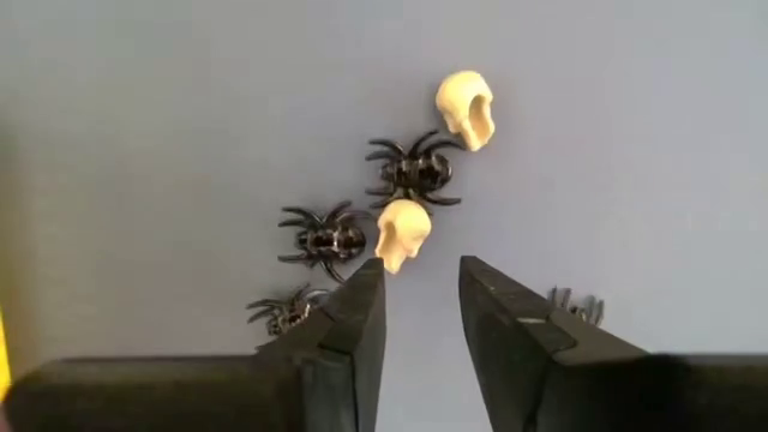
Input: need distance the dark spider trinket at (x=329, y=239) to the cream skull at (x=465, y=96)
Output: About 6 centimeters
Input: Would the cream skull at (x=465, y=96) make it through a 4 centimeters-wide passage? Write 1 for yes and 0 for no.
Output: 1
